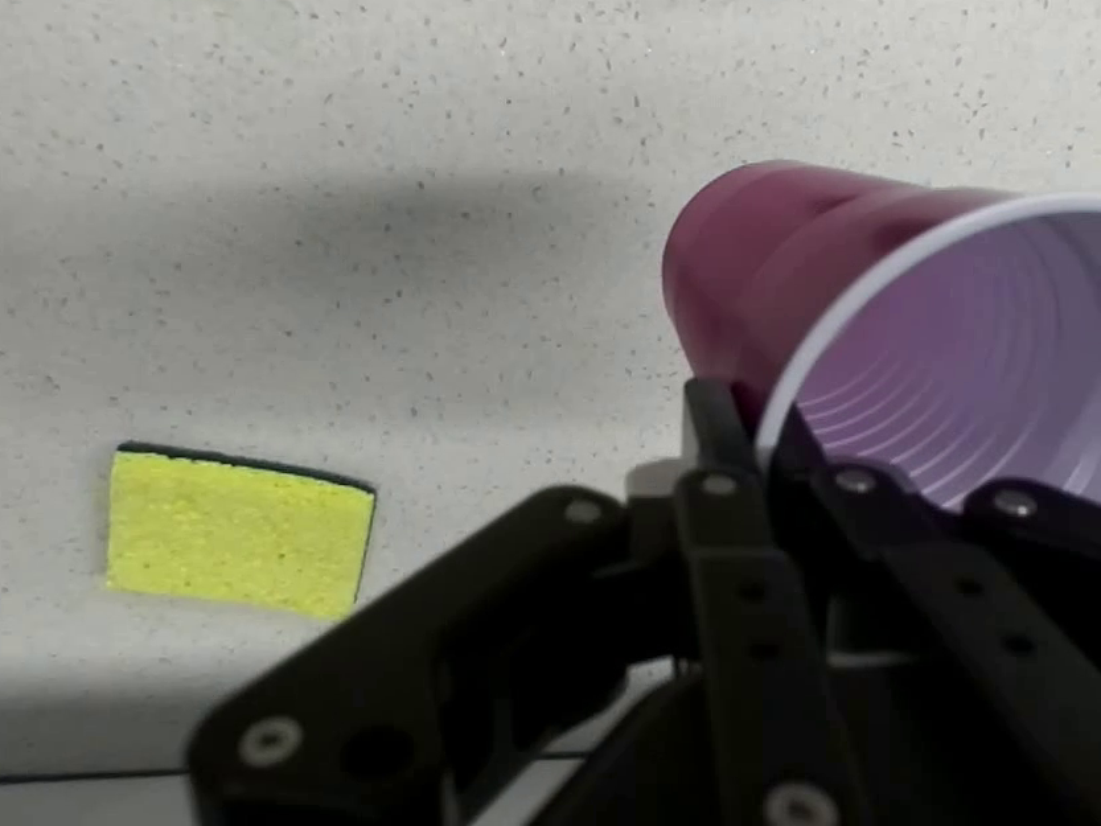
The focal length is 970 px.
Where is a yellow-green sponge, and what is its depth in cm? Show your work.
Location: (237, 530)
Opposite edges: (111, 513), (364, 549)
Size in the image = √((364 - 111)² + (549 - 513)²) = 256 px
Actual size ≈ 10.7 cm
Depth = focal length · actual size / size in the image = 970 · 10.7 / 256 = 40.5 cm
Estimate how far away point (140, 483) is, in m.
0.407
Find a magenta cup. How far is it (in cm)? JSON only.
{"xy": [994, 335], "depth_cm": 21.2}
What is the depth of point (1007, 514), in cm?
11.8
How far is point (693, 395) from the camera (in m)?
0.160
